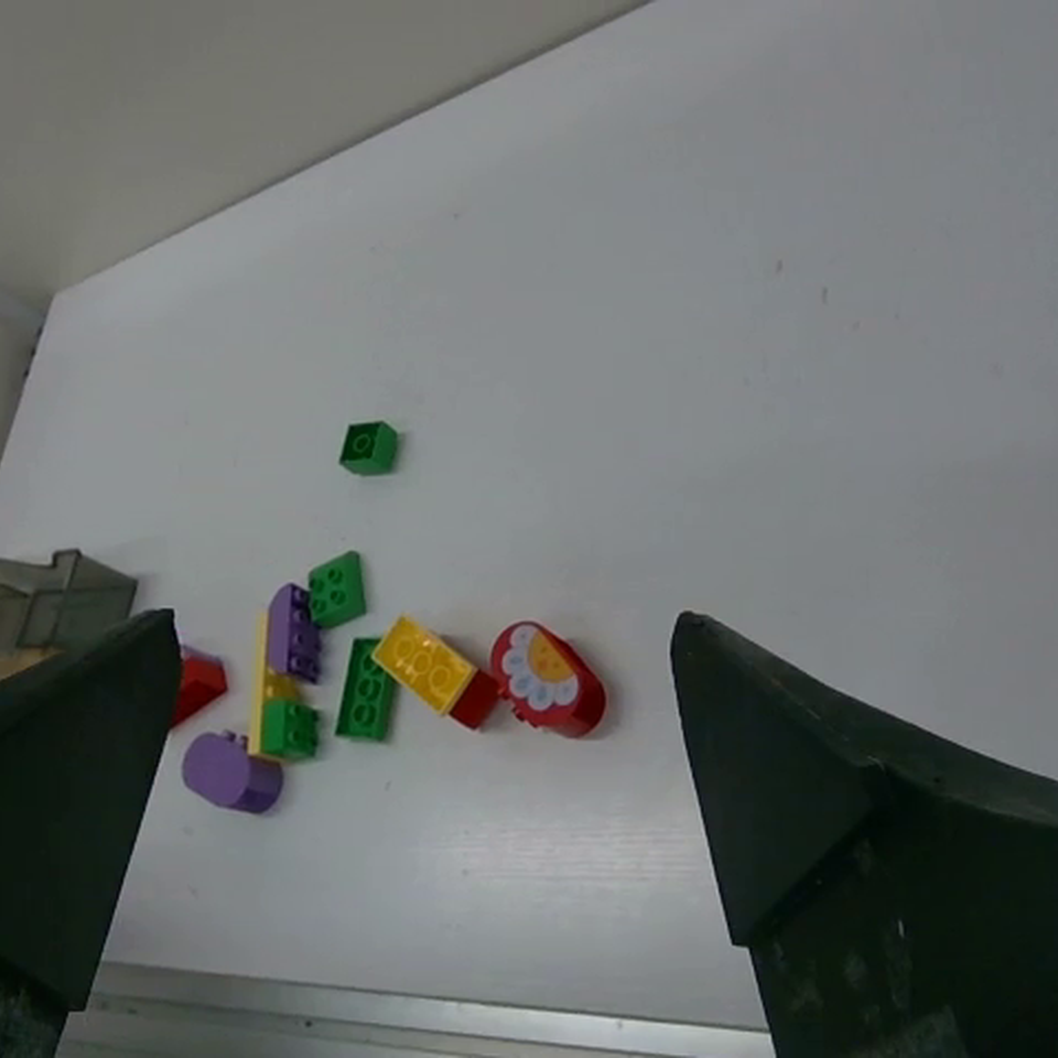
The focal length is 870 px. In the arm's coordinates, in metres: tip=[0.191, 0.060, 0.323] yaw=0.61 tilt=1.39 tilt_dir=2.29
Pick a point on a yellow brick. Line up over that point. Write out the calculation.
Yellow brick: pixel (415, 655)
Going straight down, the gripper lands at: (820, 846)
Offset right in the picture ≈ -0.189 m
Offset up in the picture ≈ 0.110 m
Picture right, in the arm's axes = (cos(yaw), sin(yaw)) = (cos(0.61), sin(0.61)) = (0.820, 0.573)
Picture up, in the arm's axes = (-sin(yaw), cos(yaw)) = (-0.573, 0.820)
Move = offset right × picture right + offset up × picture up = -0.189 × (0.820, 0.573) + 0.110 × (-0.573, 0.820) = (-0.218, -0.018) m
New position = tip + move = (0.191, 0.060) + (-0.218, -0.018) = (-0.027, 0.042) m
Distance to move = √((-0.218)² + (-0.018)²) = 0.219 m
Lined up before moving (within 0.02 m)? 0.219 ≥ 0.02, so no
